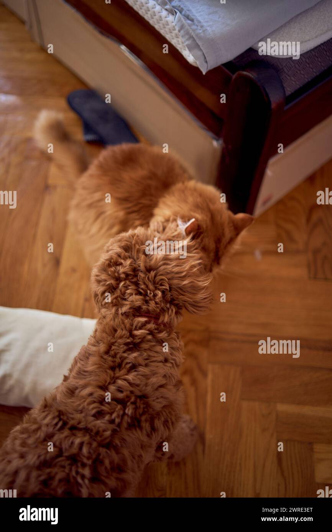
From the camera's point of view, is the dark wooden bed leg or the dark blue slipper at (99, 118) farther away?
the dark blue slipper
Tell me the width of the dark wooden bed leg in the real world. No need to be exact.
0.1 metres
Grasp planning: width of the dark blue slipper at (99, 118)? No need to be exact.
0.1 metres
